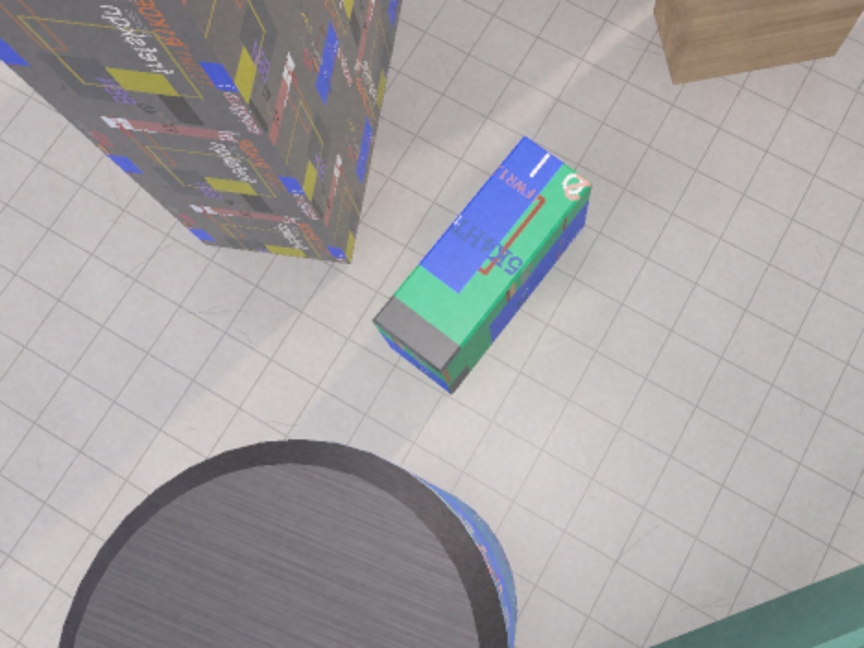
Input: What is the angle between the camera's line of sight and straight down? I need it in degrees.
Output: 14 degrees
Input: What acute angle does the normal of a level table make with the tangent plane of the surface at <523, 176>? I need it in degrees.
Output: 90 degrees
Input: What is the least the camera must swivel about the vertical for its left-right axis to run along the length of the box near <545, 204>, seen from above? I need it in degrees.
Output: 51 degrees
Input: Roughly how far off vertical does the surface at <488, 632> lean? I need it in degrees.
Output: 45 degrees
